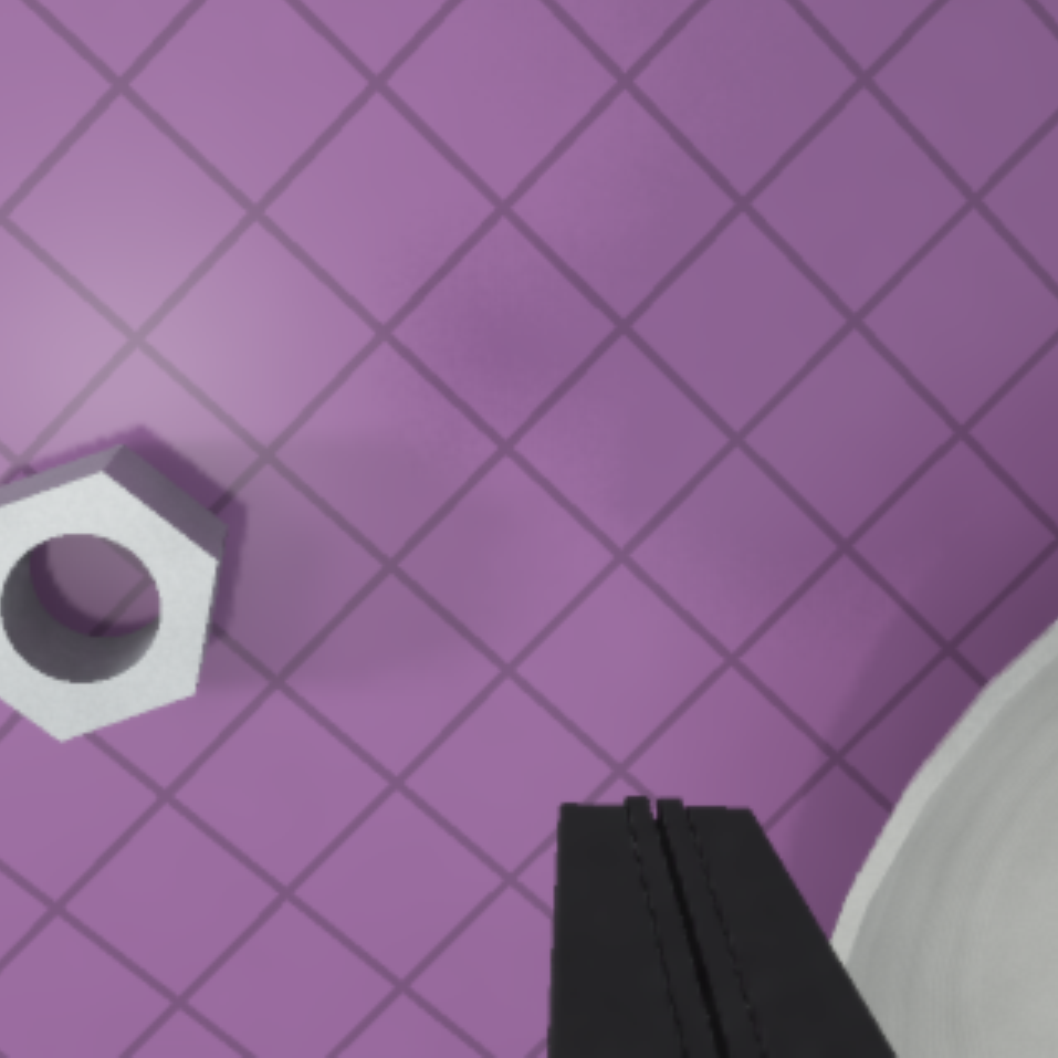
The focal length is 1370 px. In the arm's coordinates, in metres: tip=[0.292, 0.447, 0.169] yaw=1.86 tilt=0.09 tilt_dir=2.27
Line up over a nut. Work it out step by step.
Nut: at (58, 655)
Going straight down, the gripper lands at: (521, 564)
Error right in the image ≈ -0.065 m
Error up in the image ≈ -0.010 m
Image right, in the arm's axes = (cos(yaw), sin(yaw)) = (cos(1.86), sin(1.86)) = (-0.285, 0.958)
Image up, in the arm's axes = (-sin(yaw), cos(yaw)) = (-0.958, -0.285)
Move = error right * image right + error up * image up = -0.065 * (-0.285, 0.958) + (-0.010) * (-0.958, -0.285) = (0.028, -0.059) m
Goal = tip + move = (0.292, 0.447) + (0.028, -0.059) = (0.320, 0.388) m
Length of the move = sqrt(0.028^2 + (-0.059)^2) = 0.065 m
Lined up to begin with (within 0.02 m)? 0.065 >= 0.02, so no
